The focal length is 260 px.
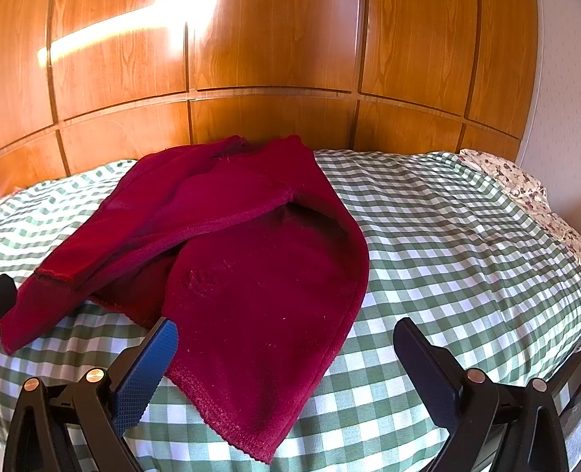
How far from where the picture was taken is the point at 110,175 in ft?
1.54

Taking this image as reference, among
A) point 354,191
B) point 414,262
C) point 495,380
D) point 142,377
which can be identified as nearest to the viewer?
point 142,377

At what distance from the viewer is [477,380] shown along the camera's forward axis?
57mm

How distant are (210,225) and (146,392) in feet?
0.65

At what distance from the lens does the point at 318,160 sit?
0.51 meters

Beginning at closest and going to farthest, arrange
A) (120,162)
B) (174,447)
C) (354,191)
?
(174,447) < (354,191) < (120,162)

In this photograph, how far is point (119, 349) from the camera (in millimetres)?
173

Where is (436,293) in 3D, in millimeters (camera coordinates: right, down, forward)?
(154, 59, 244)

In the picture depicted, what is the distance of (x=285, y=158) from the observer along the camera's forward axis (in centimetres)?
43.8

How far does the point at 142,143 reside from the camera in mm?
544

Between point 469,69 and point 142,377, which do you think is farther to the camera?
point 469,69

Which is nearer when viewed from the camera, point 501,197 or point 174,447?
point 174,447

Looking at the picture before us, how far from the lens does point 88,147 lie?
1.663ft

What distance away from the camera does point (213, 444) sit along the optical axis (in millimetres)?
128

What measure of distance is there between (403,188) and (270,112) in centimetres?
34.0

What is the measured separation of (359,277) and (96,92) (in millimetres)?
681

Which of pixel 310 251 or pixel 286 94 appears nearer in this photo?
pixel 310 251

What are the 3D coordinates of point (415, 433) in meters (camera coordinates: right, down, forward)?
(0.096, 0.147, 0.141)

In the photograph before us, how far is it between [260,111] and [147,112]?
0.27m

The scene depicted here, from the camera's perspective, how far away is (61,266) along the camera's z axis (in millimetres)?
193

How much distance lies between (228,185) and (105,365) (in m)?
0.26

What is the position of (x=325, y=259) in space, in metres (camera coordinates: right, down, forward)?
(0.036, 0.024, 0.268)

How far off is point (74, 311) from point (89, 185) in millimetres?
355
